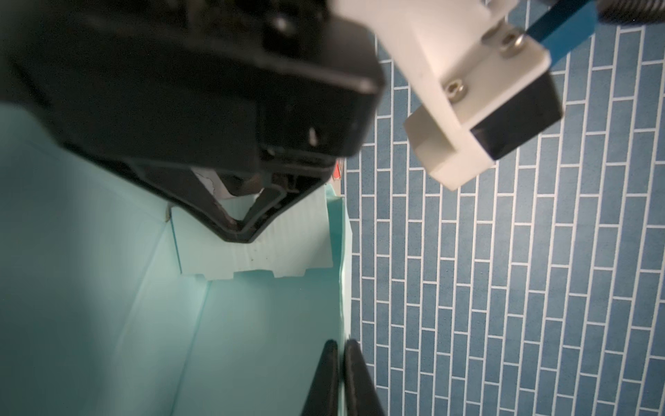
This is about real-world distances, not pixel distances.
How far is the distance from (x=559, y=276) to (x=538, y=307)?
8.4 centimetres

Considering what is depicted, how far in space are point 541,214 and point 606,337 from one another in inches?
12.22

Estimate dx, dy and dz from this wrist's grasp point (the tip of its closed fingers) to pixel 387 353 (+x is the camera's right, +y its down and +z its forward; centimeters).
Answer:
(14.4, 31.6, 58.3)

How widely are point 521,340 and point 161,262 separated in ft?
2.543

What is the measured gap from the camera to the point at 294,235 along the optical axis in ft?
0.441

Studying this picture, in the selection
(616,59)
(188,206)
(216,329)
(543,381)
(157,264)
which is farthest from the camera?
(543,381)

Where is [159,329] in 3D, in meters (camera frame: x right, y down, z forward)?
(-0.100, 0.059, 0.131)

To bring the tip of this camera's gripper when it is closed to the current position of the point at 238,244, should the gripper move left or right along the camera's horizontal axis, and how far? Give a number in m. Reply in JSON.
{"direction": "left", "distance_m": 0.057}

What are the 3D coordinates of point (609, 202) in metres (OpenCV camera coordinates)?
(0.600, -0.032, 0.518)

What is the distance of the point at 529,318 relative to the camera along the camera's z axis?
0.581 m

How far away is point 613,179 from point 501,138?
693 millimetres

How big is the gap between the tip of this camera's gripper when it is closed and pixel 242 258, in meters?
0.078

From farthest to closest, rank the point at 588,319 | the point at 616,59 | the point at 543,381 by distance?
the point at 543,381 > the point at 588,319 > the point at 616,59

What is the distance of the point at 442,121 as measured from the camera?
8.1 centimetres

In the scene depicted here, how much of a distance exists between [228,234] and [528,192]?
2.175ft

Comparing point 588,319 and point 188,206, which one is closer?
point 188,206

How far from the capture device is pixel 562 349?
0.573 meters

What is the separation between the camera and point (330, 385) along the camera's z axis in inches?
2.73

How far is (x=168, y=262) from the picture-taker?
5.38 inches

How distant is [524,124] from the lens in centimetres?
8.3

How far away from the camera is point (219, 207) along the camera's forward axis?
104 mm

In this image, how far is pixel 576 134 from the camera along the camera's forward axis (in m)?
0.517

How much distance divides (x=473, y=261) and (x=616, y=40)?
519 mm

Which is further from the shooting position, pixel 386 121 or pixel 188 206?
pixel 386 121

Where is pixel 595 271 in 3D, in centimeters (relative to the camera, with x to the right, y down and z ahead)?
(59.3, 11.5, 53.8)

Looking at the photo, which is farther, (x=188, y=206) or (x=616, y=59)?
(x=616, y=59)

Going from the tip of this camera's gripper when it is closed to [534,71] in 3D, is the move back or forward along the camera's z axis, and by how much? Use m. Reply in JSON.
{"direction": "back", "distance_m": 0.022}
